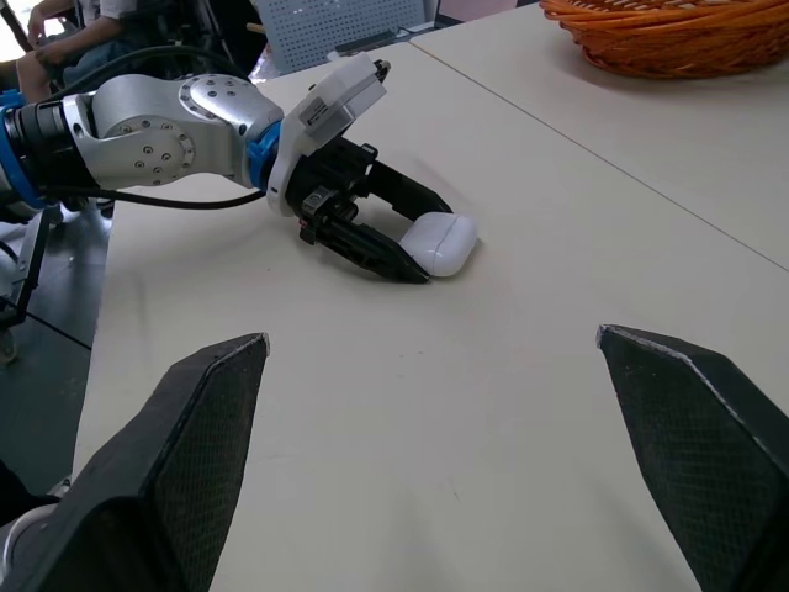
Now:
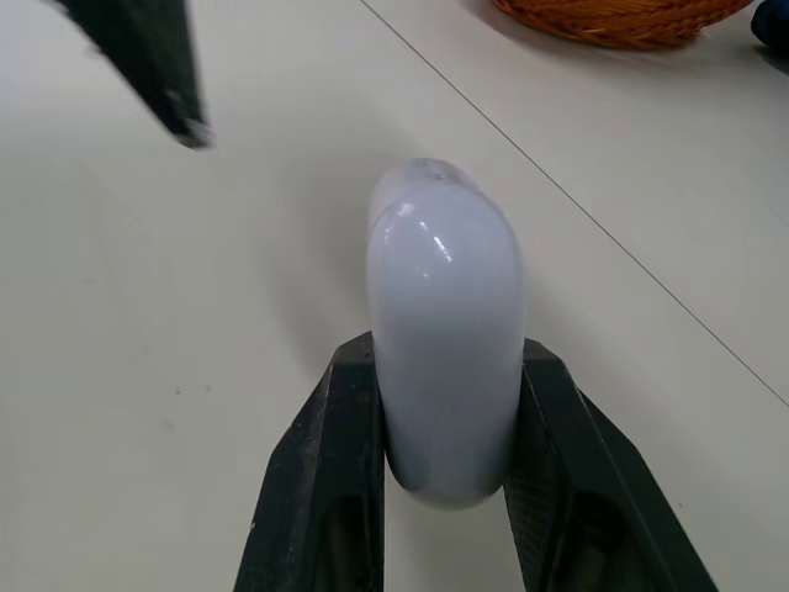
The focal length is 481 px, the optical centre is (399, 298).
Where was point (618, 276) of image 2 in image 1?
[726, 257]
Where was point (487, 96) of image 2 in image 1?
[594, 137]
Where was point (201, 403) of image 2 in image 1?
[420, 360]
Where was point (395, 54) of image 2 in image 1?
[512, 119]
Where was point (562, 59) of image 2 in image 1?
[658, 96]
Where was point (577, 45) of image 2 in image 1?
[670, 81]
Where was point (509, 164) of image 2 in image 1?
[620, 186]
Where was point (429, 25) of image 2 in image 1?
[536, 91]
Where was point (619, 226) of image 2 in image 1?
[724, 220]
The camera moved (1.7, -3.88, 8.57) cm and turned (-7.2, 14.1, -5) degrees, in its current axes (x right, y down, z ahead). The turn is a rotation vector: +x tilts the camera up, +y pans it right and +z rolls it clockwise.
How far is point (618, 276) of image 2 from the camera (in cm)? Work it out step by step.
In image 1: (726, 257)
Lens distortion: small
Without the rotation = (726, 257) rotated by (7.2, -14.1, 5) degrees = (583, 225)
Disparity in y = 225 − 276 = -51 px
Pixels from centre = 225 − 298 = -73 px
Depth = (focal length × move down − pixels from centre × move ahead) / disparity = (481 × (-3.88) − (-73) × 8.57) / (-51) = (-1866.28 − (-625.61)) / (-51) = -1240.67 / (-51) = 24.3 cm
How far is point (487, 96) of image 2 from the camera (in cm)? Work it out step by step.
In image 1: (594, 137)
Lens distortion: small
Without the rotation = (594, 137) rotated by (7.2, -14.1, 5) degrees = (487, 93)
Disparity in y = 93 − 96 = -3 px, too small to triangulate
Depth ≈ 33.9 cm
